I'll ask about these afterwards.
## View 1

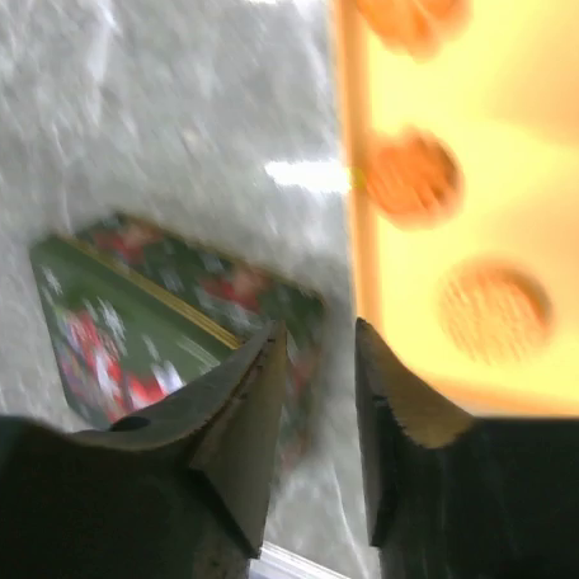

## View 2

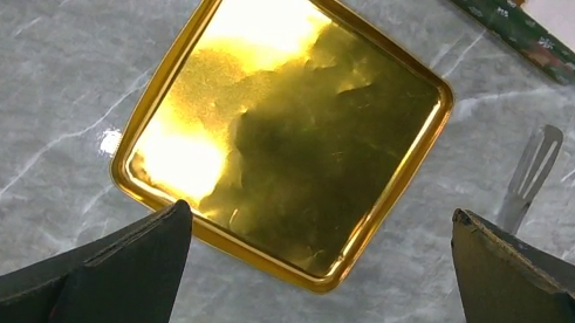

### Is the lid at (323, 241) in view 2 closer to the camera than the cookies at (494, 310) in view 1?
no

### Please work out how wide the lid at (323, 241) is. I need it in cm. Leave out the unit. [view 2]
18.3

